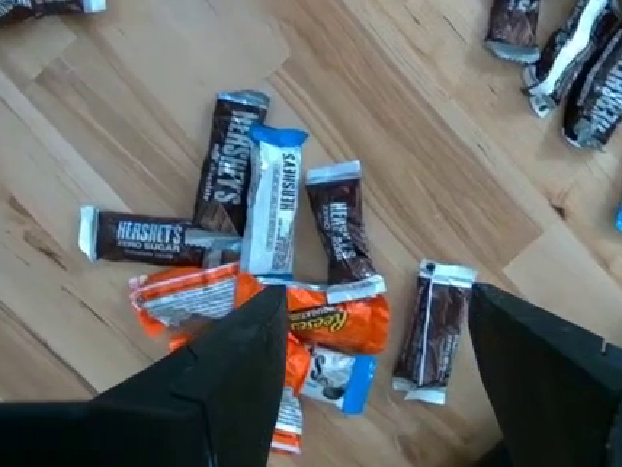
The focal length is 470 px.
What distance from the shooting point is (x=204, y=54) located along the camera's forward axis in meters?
0.27

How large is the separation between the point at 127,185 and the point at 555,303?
10.05 inches

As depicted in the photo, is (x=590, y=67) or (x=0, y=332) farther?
(x=0, y=332)

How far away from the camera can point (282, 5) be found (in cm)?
26.0

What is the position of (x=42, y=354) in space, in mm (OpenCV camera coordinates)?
(-155, 70, 284)

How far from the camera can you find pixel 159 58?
0.874 feet

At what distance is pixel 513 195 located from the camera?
262mm

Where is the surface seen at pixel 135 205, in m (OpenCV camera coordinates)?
(-0.099, -0.016, 0.274)

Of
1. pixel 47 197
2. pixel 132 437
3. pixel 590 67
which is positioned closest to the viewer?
pixel 132 437

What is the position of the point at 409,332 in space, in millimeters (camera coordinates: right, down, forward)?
(56, 56, 265)

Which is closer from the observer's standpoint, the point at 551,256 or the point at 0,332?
the point at 551,256

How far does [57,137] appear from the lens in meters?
0.27

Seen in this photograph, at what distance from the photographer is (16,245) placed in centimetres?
27.9

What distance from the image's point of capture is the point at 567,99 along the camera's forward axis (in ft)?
0.83

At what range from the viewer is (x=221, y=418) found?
0.06 metres

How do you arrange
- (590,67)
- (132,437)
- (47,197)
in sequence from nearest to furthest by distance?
1. (132,437)
2. (590,67)
3. (47,197)

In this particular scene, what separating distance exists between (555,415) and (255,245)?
0.643ft

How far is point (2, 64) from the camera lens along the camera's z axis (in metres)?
0.27

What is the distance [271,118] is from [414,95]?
8.2 centimetres

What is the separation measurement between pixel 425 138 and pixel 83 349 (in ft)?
0.76

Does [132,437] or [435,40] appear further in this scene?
[435,40]

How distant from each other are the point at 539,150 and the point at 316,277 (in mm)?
146

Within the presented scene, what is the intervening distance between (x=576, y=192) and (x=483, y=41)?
10.1cm
